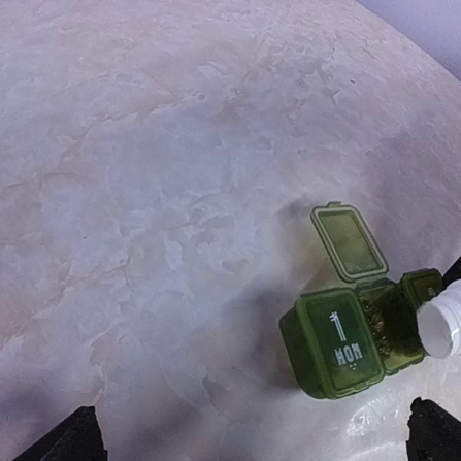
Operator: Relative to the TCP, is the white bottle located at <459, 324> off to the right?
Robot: Yes
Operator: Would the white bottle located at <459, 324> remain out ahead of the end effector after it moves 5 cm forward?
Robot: No
